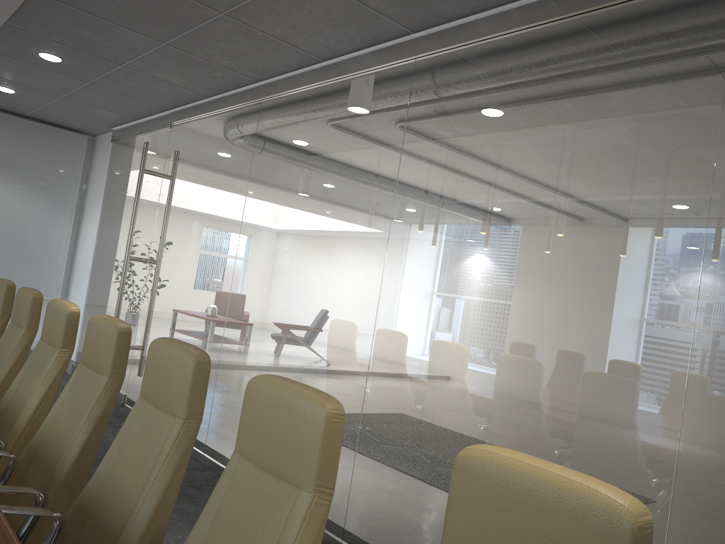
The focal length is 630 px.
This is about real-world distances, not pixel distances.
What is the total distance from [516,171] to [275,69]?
2742 millimetres

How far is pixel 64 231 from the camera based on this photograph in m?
9.23

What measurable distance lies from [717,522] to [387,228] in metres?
2.49

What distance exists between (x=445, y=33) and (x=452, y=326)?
6.18 feet

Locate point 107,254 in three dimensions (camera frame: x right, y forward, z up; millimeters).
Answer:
(-3382, 8320, 230)

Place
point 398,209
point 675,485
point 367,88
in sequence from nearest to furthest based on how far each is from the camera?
point 675,485 < point 398,209 < point 367,88

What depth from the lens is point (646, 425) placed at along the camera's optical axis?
277 cm

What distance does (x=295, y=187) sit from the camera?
16.9 feet

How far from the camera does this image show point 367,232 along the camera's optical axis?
4386mm

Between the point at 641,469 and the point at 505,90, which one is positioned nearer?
the point at 641,469

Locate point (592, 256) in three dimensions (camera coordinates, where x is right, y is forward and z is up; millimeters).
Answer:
(1126, 3078, 78)

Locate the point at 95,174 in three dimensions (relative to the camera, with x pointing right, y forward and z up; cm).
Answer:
(-394, 928, 144)

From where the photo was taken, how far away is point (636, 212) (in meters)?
2.94

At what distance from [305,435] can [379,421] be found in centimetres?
239

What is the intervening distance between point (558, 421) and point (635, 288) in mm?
746

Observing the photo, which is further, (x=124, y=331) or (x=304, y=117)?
(x=304, y=117)

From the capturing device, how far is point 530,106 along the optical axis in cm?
349

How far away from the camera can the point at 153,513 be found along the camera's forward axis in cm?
216

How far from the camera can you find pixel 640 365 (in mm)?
2826

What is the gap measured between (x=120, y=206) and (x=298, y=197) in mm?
4108

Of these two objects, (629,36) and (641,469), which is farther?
(629,36)

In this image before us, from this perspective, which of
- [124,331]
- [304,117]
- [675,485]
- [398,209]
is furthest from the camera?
[304,117]

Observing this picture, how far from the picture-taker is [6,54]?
614cm
